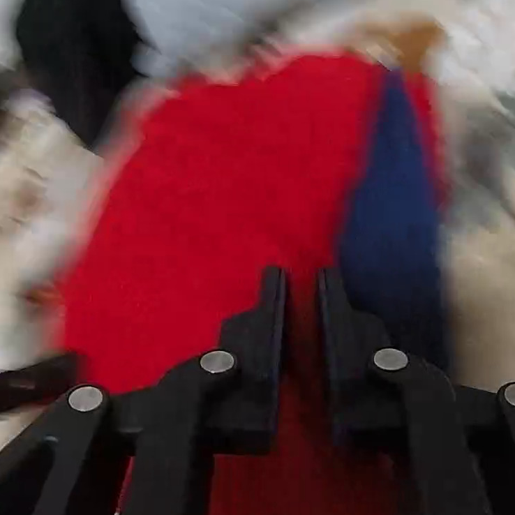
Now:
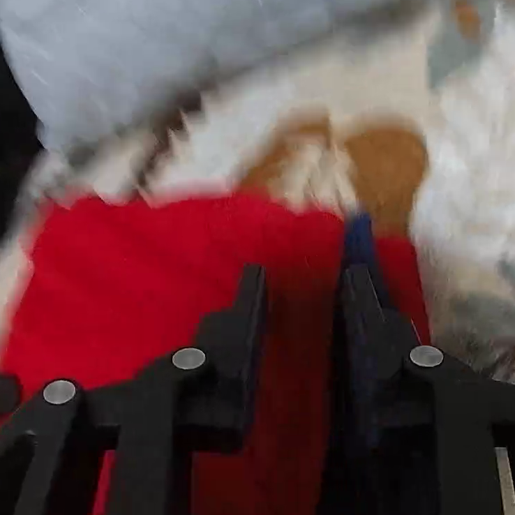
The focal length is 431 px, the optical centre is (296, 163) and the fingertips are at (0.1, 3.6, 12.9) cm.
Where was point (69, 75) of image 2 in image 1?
[182, 3]
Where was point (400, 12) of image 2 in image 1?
out of view
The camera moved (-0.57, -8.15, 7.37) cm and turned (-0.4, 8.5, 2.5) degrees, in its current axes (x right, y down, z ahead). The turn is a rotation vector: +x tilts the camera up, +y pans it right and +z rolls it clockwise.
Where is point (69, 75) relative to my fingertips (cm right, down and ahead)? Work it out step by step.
Same point in image 1: (182, 3)
Lens distortion: too large to triangulate
Estimated depth: about 26.7 cm
Right of the camera: about -15.9 cm
Down from the camera: about -6.2 cm
From the fingertips = (right, down, depth) - fingertips = (-15.9, -6.2, 26.7) - (0.1, 3.6, 12.9) = (-16.0, -9.8, 13.8) cm
Between the fingers? no
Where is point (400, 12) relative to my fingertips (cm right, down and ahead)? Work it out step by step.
Same point in image 1: out of view, so can't triangulate
Estimated depth: about 24.2 cm
Right of the camera: about 6.3 cm
Down from the camera: about -9.1 cm
From the fingertips = (right, down, depth) - fingertips = (6.3, -9.1, 24.2) - (0.1, 3.6, 12.9) = (6.2, -12.7, 11.3) cm
Between the fingers? no
